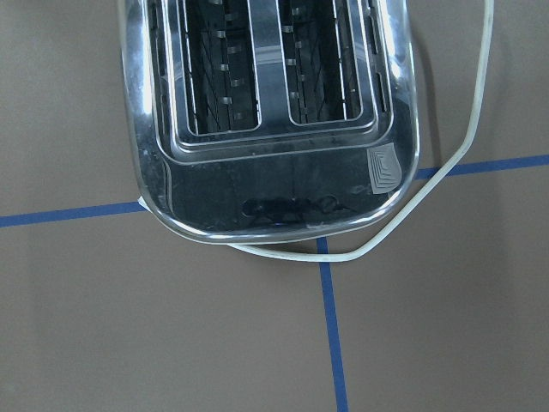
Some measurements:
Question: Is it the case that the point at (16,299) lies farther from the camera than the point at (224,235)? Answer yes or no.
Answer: Yes.

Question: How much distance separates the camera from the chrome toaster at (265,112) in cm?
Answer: 20.6

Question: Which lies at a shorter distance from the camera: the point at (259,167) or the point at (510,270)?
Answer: point at (259,167)

